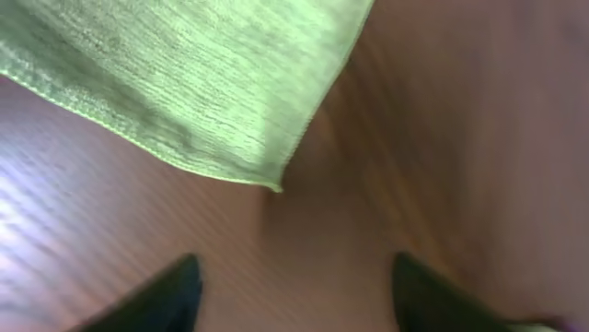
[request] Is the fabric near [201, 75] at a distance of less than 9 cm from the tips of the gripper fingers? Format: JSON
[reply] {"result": false}
